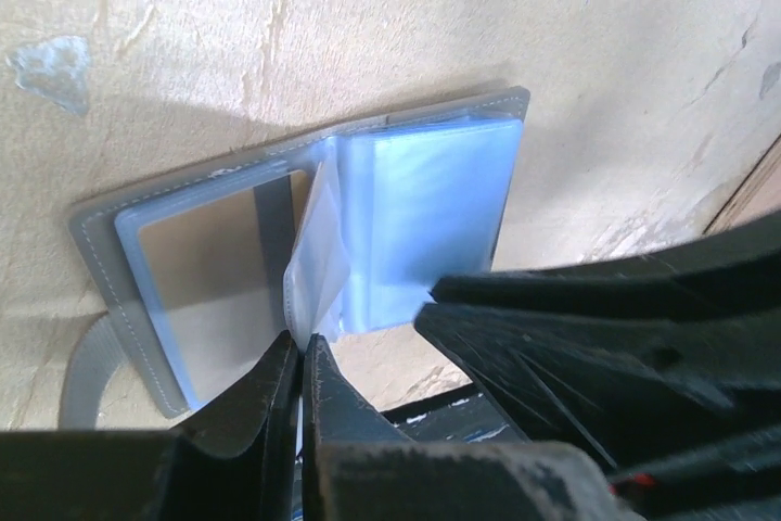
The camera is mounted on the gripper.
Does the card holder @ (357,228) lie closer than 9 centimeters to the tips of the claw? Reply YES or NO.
YES
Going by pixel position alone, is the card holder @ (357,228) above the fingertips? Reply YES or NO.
YES
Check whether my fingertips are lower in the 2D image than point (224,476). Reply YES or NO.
NO
